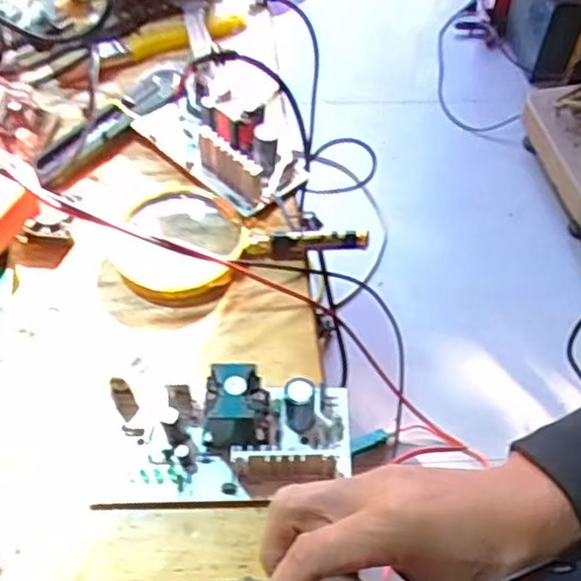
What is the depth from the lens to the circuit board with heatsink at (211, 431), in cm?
37.3
